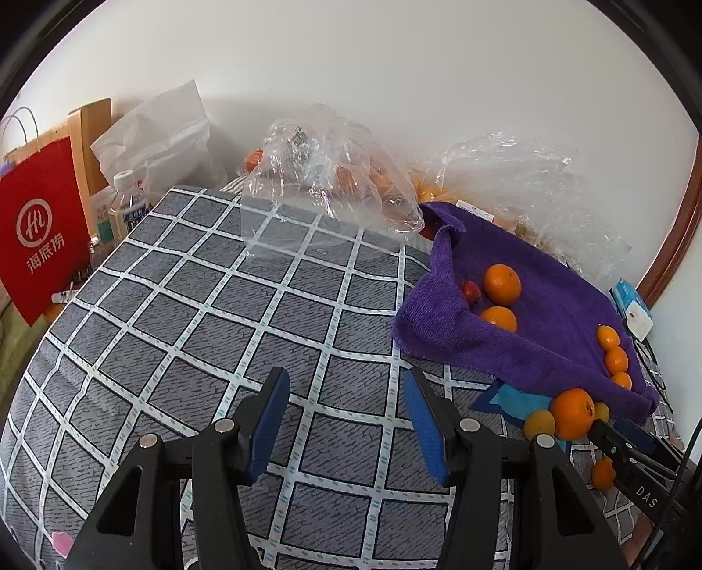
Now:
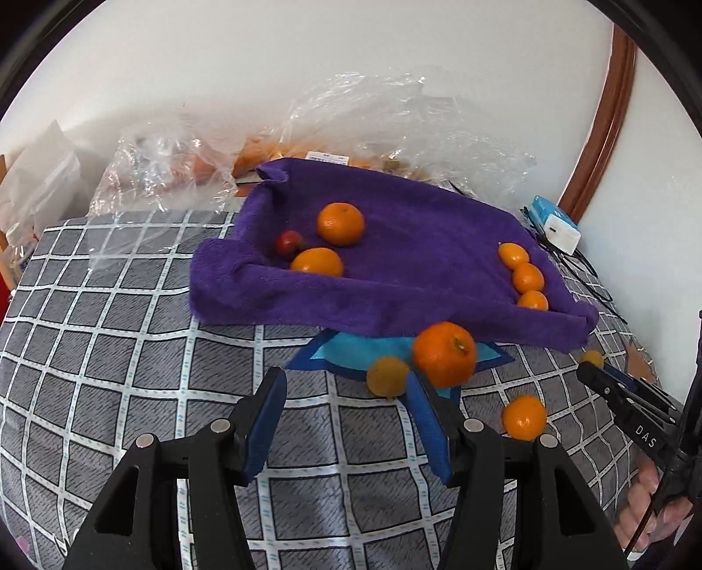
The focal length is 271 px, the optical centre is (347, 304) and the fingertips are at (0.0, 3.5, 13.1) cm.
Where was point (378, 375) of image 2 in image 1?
[535, 426]
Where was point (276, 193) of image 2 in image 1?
[452, 240]
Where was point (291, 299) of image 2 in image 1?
[486, 349]
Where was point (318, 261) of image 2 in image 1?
[501, 319]
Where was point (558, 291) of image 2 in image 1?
[636, 374]
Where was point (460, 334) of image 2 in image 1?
[589, 399]
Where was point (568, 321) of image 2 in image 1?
[641, 402]
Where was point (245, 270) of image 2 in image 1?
[463, 315]
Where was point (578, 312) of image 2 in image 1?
[647, 395]
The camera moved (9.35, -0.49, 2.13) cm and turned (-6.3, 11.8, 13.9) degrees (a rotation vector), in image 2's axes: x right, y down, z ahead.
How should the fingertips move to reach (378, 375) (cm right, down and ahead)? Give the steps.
Same point in image 1: (535, 426)
Lens distortion: too large to triangulate
Depth ≈ 14.5 cm
Right of the camera = (x - centre x) × depth / focal length = (378 - 347) × 14.5 / 271 = 1.7 cm
Down from the camera = (y - centre y) × depth / focal length = (375 - 304) × 14.5 / 271 = 3.8 cm
Offset = (right, down, depth) - fingertips = (1.7, 3.8, 14.5) - (0.0, 3.5, 13.1) = (1.7, 0.3, 1.4) cm
Would the fingertips close on that exact spot? maybe
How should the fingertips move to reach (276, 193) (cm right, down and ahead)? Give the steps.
Same point in image 1: (452, 240)
Lens distortion: too large to triangulate
Depth ≈ 22.2 cm
Right of the camera ≈ -6.3 cm
Down from the camera ≈ -10.0 cm
Offset = (right, down, depth) - fingertips = (-6.3, -10.0, 22.2) - (0.0, 3.5, 13.1) = (-6.3, -13.5, 9.1) cm
Would the fingertips close on that exact spot? no
